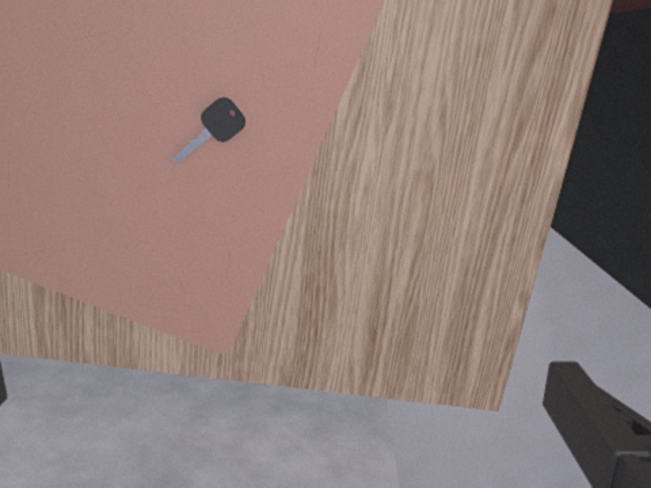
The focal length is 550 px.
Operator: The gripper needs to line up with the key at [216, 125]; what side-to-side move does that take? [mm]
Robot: 62 millimetres left.
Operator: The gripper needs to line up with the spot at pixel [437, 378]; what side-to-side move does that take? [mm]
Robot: 88 millimetres right.
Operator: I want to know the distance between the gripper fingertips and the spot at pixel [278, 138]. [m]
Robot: 0.258 metres.
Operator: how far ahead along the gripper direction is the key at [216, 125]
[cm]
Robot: 25.3 centimetres.
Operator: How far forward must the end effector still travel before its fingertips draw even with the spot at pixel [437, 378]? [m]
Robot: 0.257 metres.
